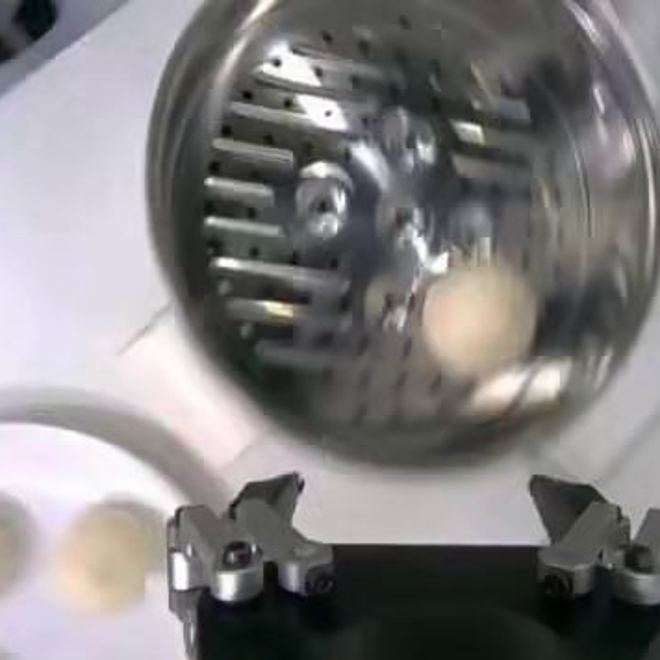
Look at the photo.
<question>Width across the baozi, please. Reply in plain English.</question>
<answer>Width-wise, the baozi comes in at 0.079 meters.</answer>
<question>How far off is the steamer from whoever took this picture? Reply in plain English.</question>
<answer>Looking through the camera, the steamer is about 0.384 meters away.</answer>
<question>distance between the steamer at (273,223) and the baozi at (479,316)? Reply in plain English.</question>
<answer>A string stretched from the steamer to the baozi would measure 0.147 meters.</answer>
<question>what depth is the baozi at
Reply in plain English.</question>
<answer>The estimated depth of the baozi from the camera is 0.405 meters.</answer>
